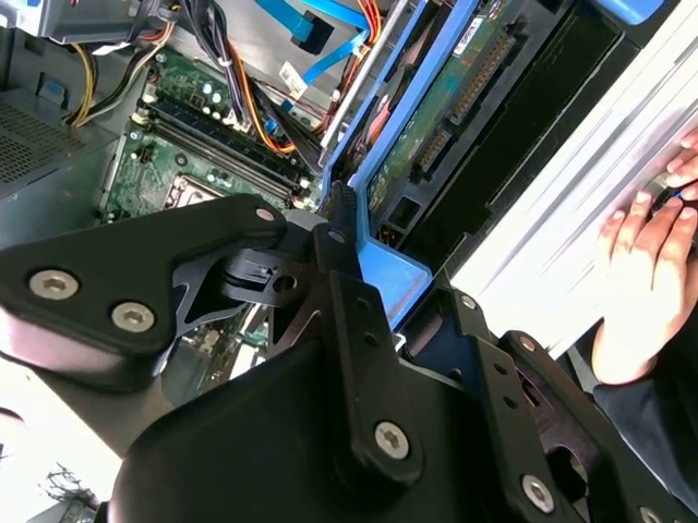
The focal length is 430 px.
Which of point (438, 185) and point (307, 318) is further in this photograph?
point (438, 185)

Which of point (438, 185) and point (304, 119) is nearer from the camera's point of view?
point (438, 185)

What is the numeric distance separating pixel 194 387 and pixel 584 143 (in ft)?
1.387

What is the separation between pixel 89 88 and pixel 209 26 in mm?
127

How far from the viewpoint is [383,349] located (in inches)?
3.22

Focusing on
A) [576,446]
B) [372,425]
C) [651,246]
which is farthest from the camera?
[651,246]

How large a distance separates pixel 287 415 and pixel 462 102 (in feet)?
0.338

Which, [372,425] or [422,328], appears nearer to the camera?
[372,425]

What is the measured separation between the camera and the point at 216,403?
65 mm

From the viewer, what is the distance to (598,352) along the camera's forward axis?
56.4 cm

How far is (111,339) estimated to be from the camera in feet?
0.209

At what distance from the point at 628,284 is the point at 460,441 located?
41.1 centimetres

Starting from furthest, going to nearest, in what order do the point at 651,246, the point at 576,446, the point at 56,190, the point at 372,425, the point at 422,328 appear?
1. the point at 651,246
2. the point at 56,190
3. the point at 422,328
4. the point at 576,446
5. the point at 372,425

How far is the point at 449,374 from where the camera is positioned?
0.350 ft

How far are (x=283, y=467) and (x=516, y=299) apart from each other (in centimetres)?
45.5

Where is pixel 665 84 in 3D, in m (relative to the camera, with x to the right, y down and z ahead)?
(0.269, -0.147, 0.362)

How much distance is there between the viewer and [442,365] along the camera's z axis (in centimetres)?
11.3

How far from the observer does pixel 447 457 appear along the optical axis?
75mm

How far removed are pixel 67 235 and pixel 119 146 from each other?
36.6 cm

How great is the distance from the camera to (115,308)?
0.224ft

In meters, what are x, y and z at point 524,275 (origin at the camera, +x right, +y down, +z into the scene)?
(0.186, 0.018, 0.456)

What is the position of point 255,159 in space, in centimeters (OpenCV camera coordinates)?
(-8.0, -8.6, 37.8)

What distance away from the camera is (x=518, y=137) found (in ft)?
0.427
